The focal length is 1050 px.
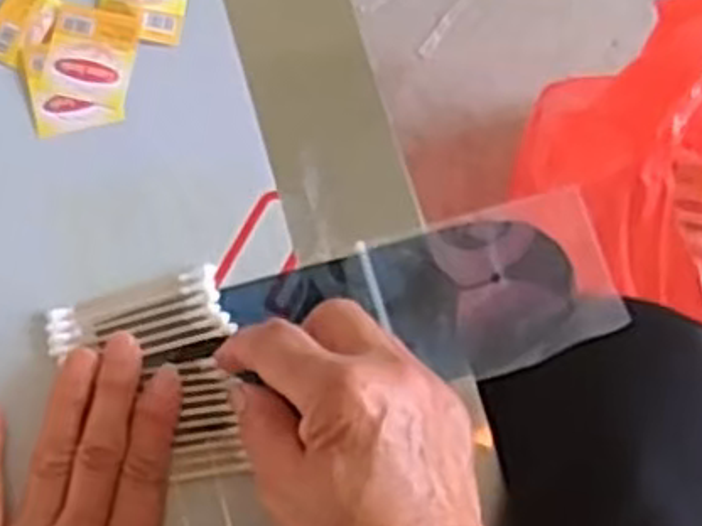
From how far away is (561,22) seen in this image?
3.292ft

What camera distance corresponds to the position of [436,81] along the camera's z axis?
38.10 inches

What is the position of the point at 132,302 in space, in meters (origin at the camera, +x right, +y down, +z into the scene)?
(-0.092, 0.017, 0.438)

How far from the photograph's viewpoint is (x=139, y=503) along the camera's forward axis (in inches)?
15.89

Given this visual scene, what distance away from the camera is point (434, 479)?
37.4 centimetres

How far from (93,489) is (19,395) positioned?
0.053 m

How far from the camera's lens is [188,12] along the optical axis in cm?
46.7

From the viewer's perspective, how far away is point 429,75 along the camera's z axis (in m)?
0.967

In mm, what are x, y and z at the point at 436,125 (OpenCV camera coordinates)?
(72, -123, 956)

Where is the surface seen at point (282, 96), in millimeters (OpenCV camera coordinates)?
(-31, -74, 466)

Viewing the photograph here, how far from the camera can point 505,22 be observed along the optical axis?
0.993 metres

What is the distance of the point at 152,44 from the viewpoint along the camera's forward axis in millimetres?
462

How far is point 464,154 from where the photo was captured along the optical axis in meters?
0.951

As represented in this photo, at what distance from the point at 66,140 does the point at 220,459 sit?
0.501 ft
